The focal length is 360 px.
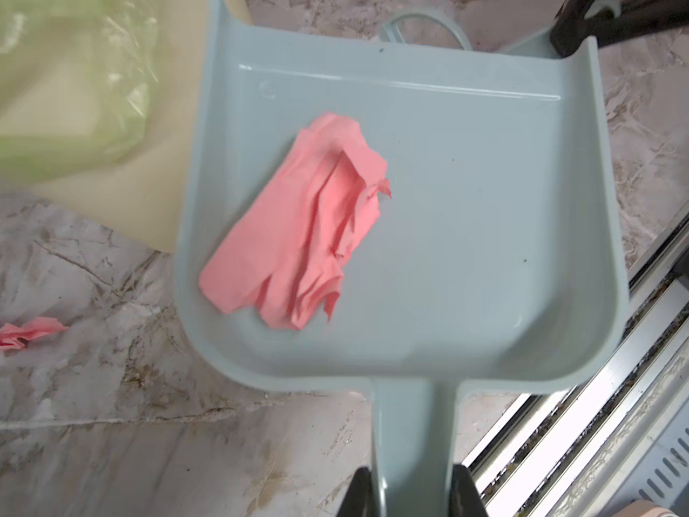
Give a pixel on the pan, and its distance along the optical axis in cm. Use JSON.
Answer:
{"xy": [456, 195], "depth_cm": 12.0}

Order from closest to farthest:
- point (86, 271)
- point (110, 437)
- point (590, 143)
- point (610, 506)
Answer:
point (590, 143) < point (610, 506) < point (110, 437) < point (86, 271)

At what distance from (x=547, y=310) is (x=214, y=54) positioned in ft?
0.423

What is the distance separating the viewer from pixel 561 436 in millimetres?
283

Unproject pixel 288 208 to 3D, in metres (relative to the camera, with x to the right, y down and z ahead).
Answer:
(-0.016, -0.014, 0.115)

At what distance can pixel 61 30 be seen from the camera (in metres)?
0.170

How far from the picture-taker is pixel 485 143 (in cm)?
12.3

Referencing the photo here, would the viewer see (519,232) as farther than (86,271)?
No

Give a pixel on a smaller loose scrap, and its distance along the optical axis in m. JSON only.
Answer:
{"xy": [9, 331], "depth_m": 0.366}

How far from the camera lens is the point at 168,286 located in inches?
14.83

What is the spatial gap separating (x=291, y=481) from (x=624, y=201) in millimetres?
401

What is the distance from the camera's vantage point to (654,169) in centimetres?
33.5

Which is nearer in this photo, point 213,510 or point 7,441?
point 213,510

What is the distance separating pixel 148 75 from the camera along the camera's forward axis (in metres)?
0.197

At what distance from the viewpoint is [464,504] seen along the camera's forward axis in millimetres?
69

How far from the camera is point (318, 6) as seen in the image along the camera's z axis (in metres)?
0.451

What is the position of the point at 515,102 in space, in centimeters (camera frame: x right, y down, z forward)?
(6.2, -5.2, 12.6)

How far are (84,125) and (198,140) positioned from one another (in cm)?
10.7

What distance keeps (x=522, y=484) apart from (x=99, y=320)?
1.327 feet
